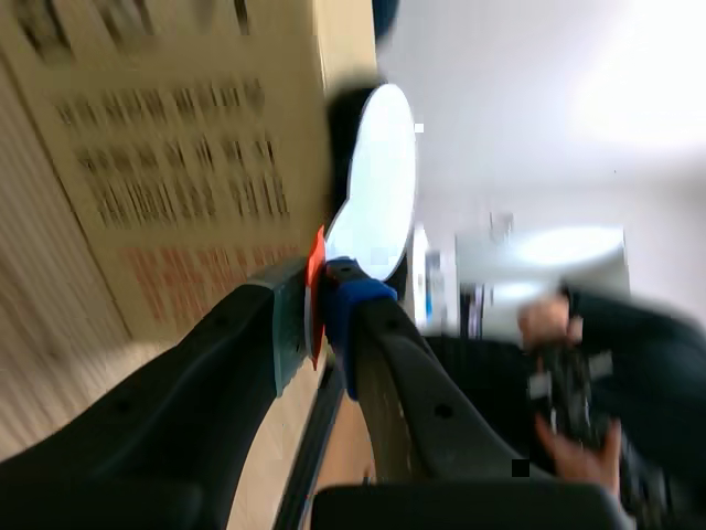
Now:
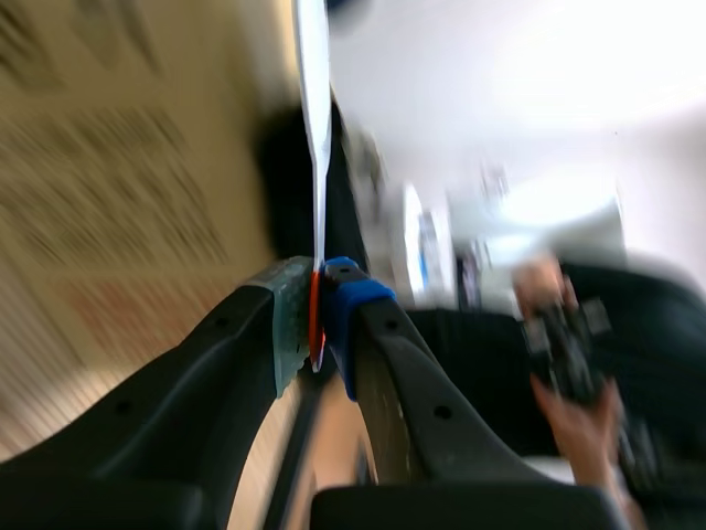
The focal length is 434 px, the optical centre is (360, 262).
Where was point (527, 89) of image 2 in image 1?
[537, 136]
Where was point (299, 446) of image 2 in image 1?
[309, 463]
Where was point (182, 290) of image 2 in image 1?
[244, 257]
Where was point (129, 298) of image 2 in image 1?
[189, 265]
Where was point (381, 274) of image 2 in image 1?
hidden
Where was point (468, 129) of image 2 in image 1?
[478, 171]
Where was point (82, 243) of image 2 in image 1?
[154, 207]
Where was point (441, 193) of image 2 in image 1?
[449, 233]
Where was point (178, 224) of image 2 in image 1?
[251, 189]
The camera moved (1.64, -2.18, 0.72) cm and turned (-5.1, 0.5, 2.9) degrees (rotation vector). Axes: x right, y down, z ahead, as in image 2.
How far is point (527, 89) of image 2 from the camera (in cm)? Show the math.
Match in image 1: (537, 136)
Lens distortion: small
With the camera's turn undone = (537, 136) rotated by (5.1, -0.5, -2.9) degrees = (530, 84)
Parallax in y = 84 - 89 = -5 px, too small to triangulate
Depth ~ 176.3 cm
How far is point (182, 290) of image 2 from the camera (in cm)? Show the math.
Match in image 1: (244, 257)
Lens distortion: small
With the camera's turn undone = (244, 257) rotated by (5.1, -0.5, -2.9) degrees = (238, 224)
Parallax in y = 224 - 290 = -66 px
Pixels from centre = 224 - 262 = -38 px
Depth = (focal length * move down - pixels from centre * move ahead) / parallax = (434 * (-2.18) - (-38) * 0.72) / (-66) = (-946.12 - (-27.36)) / (-66) = -918.76 / (-66) = 13.9 cm
